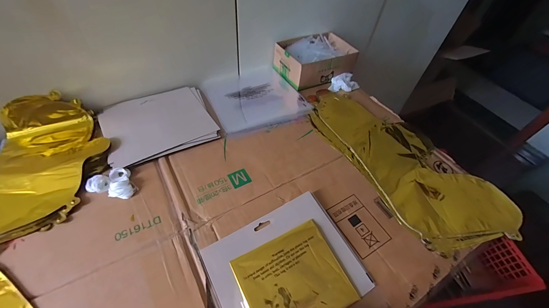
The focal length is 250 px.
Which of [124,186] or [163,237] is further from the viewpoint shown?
[124,186]

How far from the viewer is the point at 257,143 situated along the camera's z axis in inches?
19.64

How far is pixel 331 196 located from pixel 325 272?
129 mm

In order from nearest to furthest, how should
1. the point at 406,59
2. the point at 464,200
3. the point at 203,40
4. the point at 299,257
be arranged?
the point at 299,257 → the point at 464,200 → the point at 203,40 → the point at 406,59

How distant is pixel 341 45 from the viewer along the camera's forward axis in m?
0.677

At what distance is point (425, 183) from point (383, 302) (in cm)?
23.8

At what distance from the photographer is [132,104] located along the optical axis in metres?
0.534

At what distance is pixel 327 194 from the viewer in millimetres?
429

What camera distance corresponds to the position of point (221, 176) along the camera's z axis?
438 mm

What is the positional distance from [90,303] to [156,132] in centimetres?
28.9

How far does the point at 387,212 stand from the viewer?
42.1cm

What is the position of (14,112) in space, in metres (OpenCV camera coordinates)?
(-0.479, -0.076, 0.451)

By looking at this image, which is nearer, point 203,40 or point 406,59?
point 203,40

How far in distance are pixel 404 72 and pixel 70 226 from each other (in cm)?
148.9

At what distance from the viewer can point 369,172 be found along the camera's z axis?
0.467 meters

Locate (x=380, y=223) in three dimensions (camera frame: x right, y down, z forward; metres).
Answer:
(0.176, 0.116, 0.407)

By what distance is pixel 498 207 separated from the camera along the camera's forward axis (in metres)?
0.445

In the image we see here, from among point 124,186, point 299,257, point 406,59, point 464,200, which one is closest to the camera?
point 299,257

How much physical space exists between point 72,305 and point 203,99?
41.4 centimetres

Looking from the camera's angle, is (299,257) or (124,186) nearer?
(299,257)

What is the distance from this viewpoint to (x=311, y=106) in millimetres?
574

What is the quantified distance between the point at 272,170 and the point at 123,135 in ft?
0.967

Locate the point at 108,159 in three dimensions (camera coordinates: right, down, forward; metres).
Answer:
(-0.292, 0.010, 0.433)
